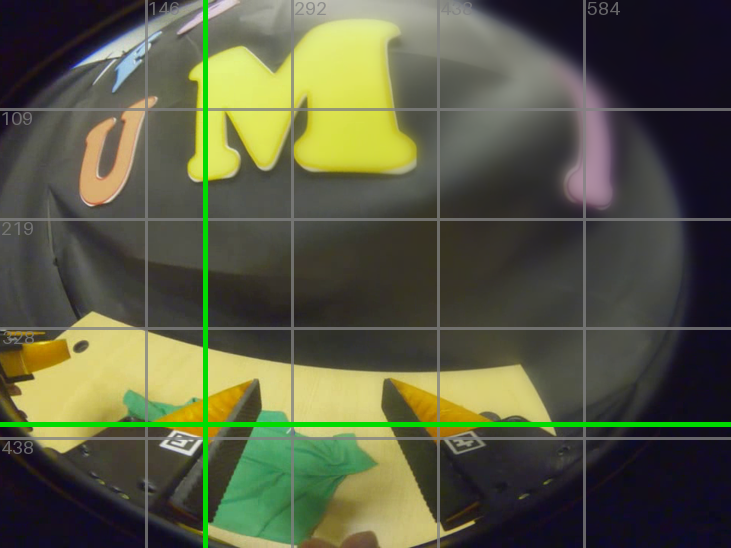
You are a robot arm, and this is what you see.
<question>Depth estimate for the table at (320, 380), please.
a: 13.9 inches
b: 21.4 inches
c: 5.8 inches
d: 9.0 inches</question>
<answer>a</answer>
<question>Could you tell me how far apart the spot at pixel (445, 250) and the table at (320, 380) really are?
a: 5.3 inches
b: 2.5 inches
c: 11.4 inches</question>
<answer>c</answer>
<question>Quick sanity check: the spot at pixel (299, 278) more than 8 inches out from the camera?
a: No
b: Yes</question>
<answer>b</answer>
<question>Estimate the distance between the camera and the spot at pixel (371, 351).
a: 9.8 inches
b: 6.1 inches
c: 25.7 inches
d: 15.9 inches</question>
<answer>d</answer>
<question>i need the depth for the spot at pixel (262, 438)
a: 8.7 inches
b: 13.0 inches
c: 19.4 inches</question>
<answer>a</answer>
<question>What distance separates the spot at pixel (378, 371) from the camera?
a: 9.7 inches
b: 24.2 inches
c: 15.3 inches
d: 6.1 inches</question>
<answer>c</answer>
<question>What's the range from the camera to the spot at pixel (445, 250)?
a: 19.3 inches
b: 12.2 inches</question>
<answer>b</answer>
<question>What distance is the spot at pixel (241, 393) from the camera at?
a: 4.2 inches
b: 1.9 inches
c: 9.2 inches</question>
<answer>a</answer>
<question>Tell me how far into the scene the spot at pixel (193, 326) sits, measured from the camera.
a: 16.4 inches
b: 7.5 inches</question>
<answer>a</answer>
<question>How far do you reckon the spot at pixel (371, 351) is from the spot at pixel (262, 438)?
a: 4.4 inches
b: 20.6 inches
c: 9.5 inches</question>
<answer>c</answer>
